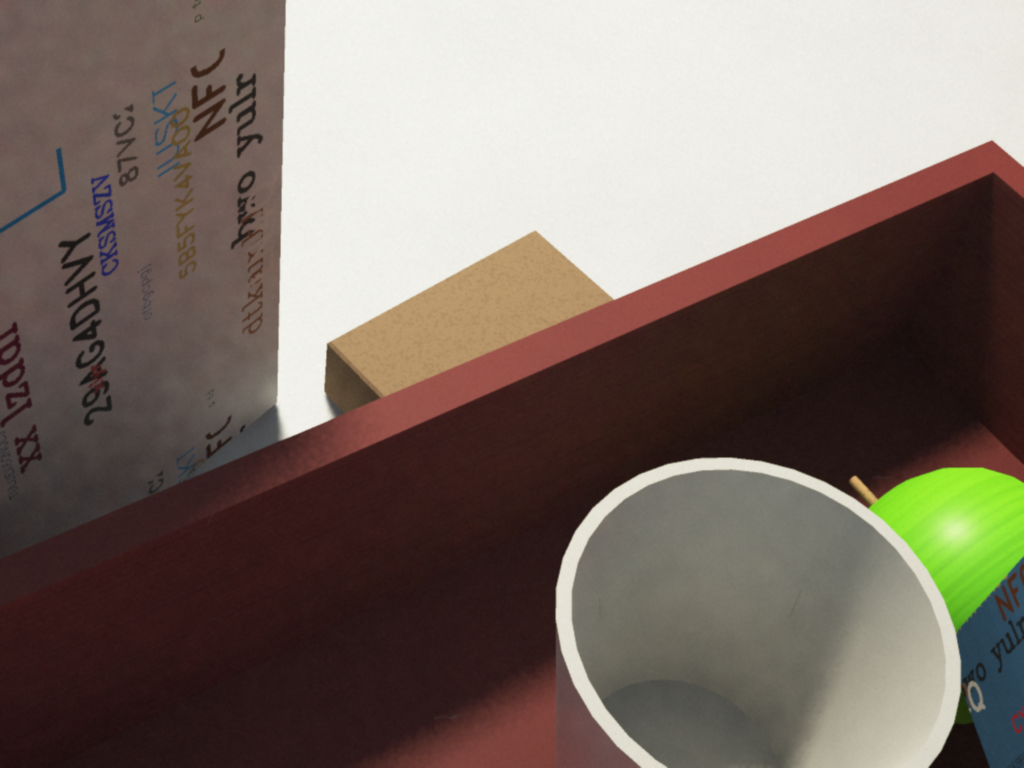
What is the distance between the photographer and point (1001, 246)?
0.397 metres

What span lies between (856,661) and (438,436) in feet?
0.342

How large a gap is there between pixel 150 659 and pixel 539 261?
0.166 meters

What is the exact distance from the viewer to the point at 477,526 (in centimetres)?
36.1

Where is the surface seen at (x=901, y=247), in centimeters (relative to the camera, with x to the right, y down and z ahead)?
(10.6, -3.7, 39.0)

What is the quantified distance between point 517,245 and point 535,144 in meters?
0.076

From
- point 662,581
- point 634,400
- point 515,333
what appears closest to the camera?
point 662,581

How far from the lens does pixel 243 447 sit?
0.390 meters

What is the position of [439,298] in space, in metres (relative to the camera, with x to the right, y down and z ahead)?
(-0.020, -0.024, 0.404)

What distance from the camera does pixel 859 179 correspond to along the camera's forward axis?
1.632 feet

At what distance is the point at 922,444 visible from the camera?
420mm

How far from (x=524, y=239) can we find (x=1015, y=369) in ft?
0.478

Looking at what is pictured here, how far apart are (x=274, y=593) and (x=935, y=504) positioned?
153 millimetres

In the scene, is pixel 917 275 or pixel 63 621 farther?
pixel 917 275

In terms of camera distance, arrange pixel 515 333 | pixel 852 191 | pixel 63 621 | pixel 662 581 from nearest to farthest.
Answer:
pixel 63 621
pixel 662 581
pixel 515 333
pixel 852 191

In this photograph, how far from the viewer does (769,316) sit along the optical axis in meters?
0.373

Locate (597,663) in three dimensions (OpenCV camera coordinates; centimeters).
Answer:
(2.0, 6.5, 33.4)

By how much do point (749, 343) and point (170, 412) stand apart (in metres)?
0.150

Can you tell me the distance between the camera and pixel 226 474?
293mm

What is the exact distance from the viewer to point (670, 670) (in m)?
0.352

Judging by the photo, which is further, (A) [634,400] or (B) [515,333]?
(B) [515,333]

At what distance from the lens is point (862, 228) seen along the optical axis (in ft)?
1.207

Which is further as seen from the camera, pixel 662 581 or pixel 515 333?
pixel 515 333
